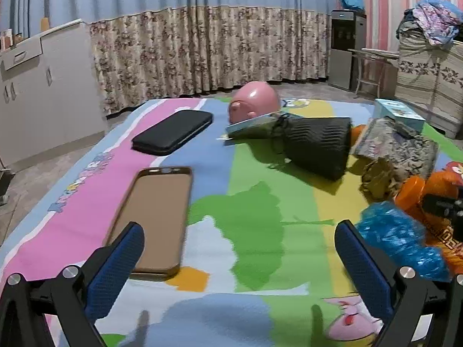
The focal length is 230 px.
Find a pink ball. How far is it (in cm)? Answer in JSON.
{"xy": [257, 101], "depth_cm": 36.2}
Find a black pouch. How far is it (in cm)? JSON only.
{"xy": [317, 146], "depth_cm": 25.1}
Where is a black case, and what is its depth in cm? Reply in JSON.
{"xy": [174, 132], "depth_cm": 36.7}
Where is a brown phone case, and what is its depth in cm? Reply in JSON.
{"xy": [159, 212], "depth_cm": 22.1}
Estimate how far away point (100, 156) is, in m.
0.323
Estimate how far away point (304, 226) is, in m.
0.203
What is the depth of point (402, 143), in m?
0.261
